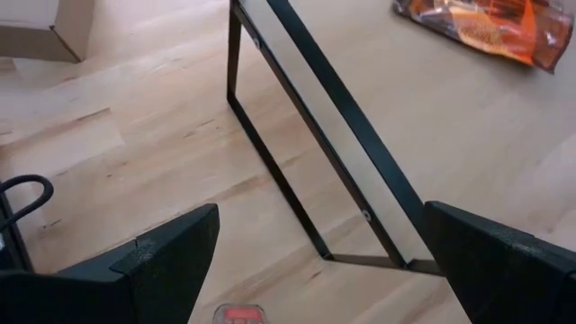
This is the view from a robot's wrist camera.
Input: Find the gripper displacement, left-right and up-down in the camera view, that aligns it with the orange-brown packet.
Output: Right by 6.0 inches, up by 3.0 inches
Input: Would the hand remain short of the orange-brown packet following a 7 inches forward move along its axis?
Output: No
